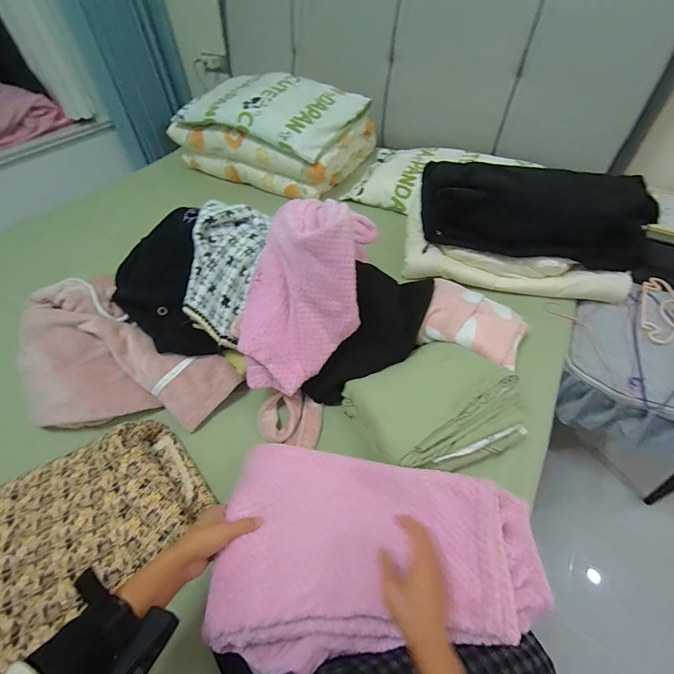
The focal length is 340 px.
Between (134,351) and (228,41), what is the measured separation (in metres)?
1.673

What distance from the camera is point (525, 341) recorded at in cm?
79.2

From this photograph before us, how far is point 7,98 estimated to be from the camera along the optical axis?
5.215 ft

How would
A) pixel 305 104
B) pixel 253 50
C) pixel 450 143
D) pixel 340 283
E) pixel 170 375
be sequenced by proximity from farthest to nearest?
pixel 253 50 → pixel 450 143 → pixel 305 104 → pixel 170 375 → pixel 340 283

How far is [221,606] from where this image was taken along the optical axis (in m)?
0.414

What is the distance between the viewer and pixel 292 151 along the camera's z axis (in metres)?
1.133

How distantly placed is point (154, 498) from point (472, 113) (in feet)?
5.047

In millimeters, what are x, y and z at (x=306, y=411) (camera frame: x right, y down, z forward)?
(-60, 149, 668)

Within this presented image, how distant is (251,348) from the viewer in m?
0.613

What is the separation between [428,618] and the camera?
35.7 centimetres

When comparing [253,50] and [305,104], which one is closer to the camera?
[305,104]

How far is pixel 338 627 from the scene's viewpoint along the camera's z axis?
41.7 cm

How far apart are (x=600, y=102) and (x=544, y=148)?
180 millimetres

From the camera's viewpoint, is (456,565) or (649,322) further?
(649,322)

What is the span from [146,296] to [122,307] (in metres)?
0.055

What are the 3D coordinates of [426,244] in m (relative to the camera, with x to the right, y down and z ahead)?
(0.244, -0.252, 0.915)

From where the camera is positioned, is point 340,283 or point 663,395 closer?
point 340,283

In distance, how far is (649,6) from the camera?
93.0 cm

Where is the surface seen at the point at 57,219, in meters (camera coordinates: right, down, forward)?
(-1.017, -0.429, 1.223)

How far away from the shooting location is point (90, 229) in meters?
1.295

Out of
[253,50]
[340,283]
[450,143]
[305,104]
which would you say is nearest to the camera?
[340,283]

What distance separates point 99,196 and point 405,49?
1.284 meters

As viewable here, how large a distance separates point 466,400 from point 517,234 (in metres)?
0.532
